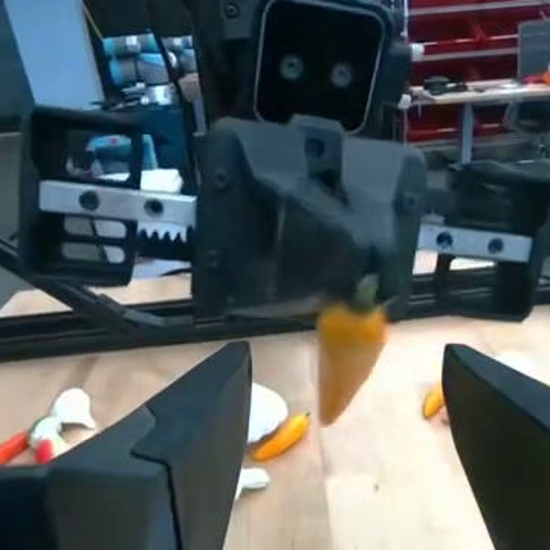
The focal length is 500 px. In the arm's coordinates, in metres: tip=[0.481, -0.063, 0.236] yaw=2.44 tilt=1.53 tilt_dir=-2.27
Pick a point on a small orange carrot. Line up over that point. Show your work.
Small orange carrot: at (347, 355)
Where the gripper would land: (354, 362)
Error right in the picture ≈ -0.001 m
Error up in the picture ≈ 0.000 m
Picture right, in the arm's axes = (cos(yaw), sin(yaw)) = (cos(2.44), sin(2.44)) = (-0.764, 0.645)
Picture up, in the arm's axes = (-sin(yaw), cos(yaw)) = (-0.645, -0.764)
Move = error right * picture right + error up * picture up = -0.001 * (-0.764, 0.645) + 0.000 * (-0.645, -0.764) = (0.001, -0.001) m
New position = tip + move = (0.481, -0.063) + (0.001, -0.001) = (0.482, -0.064) m
Length of the move = sqrt(0.001^2 + (-0.001)^2) = 0.001 m
Lined up already (within 0.02 m)? 0.001 < 0.02, so yes
